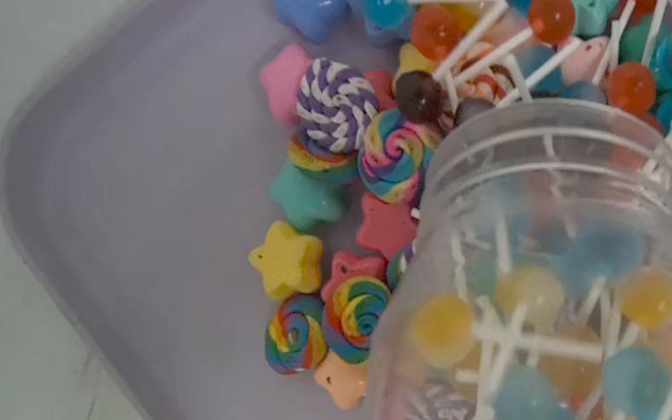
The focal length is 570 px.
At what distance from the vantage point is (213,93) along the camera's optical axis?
0.217 metres

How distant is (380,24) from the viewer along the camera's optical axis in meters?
0.191

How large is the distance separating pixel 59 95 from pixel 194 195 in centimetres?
5.0

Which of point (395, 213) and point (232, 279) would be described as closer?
point (395, 213)

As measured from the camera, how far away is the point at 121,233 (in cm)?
22.5

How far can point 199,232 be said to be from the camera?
0.216 m

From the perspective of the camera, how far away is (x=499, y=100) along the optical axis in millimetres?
174

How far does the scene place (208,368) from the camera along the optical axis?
0.212 meters

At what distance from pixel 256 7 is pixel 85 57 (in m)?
0.056

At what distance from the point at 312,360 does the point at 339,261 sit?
0.031 m

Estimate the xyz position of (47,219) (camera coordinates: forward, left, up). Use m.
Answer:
(0.233, 0.086, -0.006)

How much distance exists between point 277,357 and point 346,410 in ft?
0.089

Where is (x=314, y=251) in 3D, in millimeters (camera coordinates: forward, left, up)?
(193, 5, -13)

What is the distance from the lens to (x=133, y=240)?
8.78 inches

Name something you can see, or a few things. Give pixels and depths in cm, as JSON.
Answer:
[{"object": "lilac plastic tray", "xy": [125, 178], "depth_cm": 22.5}, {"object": "multicoloured candies", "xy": [586, 28], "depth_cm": 17.0}]

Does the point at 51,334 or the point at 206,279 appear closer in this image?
the point at 206,279

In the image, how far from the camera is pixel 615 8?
6.65 inches

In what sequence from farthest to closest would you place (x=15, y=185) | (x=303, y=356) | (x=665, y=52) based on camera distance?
(x=15, y=185) → (x=303, y=356) → (x=665, y=52)
